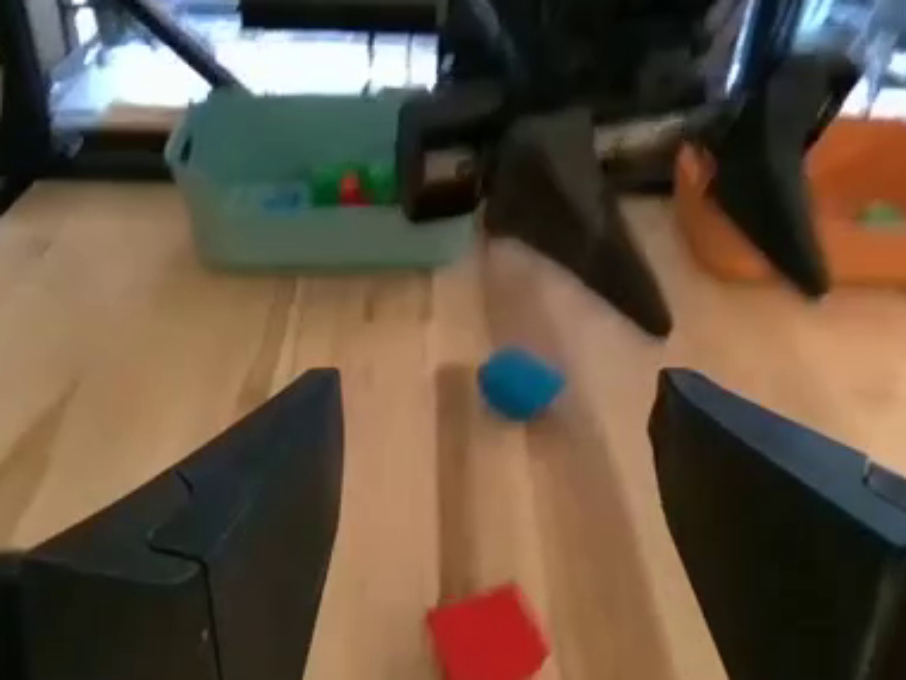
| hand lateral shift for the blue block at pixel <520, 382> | right by 3.3 cm |
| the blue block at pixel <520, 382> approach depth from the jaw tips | 25.0 cm |
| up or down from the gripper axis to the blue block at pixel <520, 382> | down |
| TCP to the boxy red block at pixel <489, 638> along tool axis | 11.4 cm |
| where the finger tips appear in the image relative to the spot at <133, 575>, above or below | above |
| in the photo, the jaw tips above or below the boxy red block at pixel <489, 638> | above |
